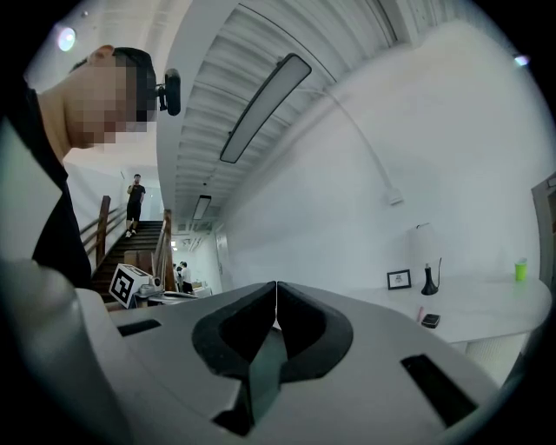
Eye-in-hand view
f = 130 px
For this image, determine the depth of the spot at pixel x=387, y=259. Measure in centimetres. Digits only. 70.8
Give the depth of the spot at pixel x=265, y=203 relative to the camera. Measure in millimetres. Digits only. 1749
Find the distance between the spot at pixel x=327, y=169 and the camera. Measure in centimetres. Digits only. 106.5
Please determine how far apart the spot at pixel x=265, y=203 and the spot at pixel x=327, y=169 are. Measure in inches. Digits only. 37.0
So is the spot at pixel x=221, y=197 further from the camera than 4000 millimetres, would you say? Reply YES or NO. NO
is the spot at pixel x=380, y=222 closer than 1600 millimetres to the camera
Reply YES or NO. YES
